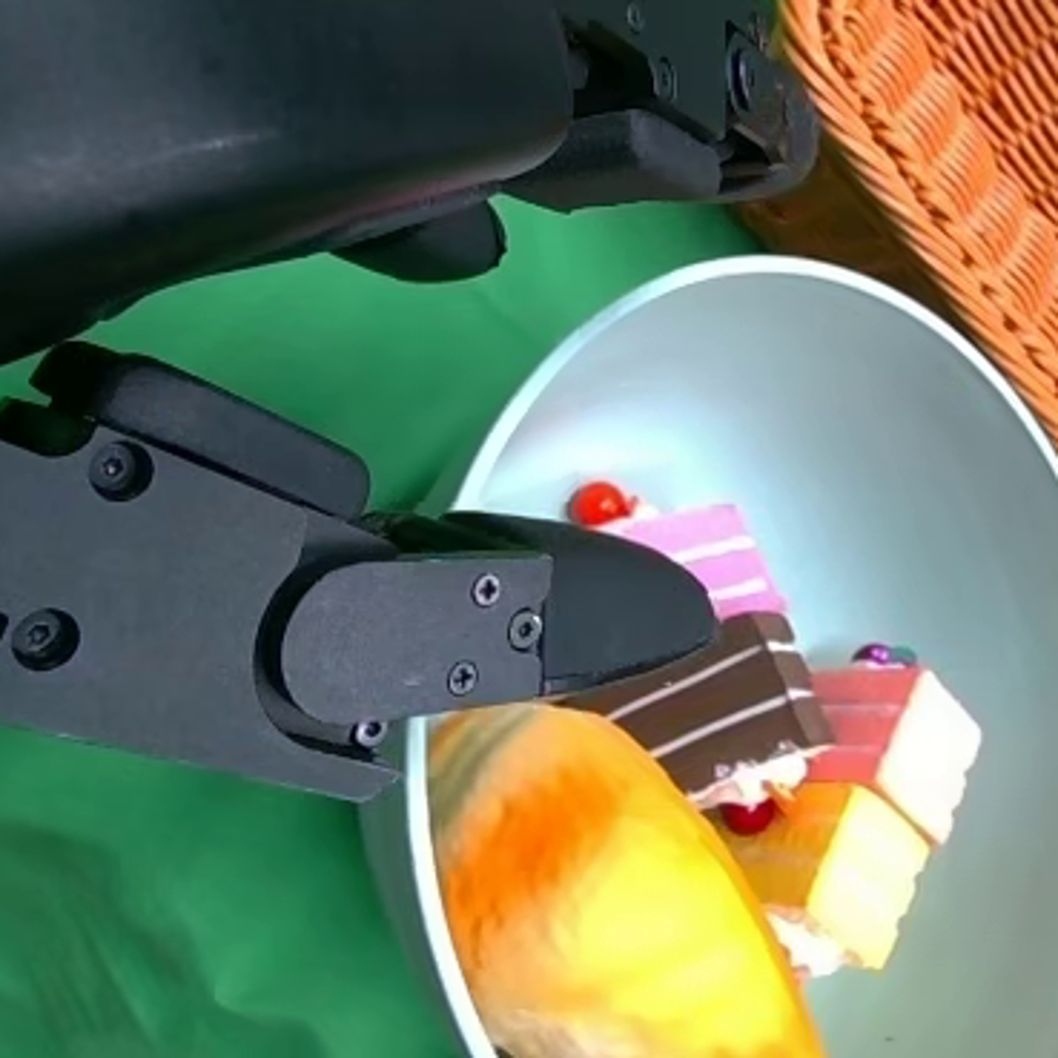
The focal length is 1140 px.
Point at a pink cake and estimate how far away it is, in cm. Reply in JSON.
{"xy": [907, 741], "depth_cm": 26.4}
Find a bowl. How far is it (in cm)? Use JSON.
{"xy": [792, 391], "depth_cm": 30.5}
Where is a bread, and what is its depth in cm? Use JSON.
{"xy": [620, 959], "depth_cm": 17.6}
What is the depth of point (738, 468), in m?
0.318
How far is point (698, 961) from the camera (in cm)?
18.0
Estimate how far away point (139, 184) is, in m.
0.070
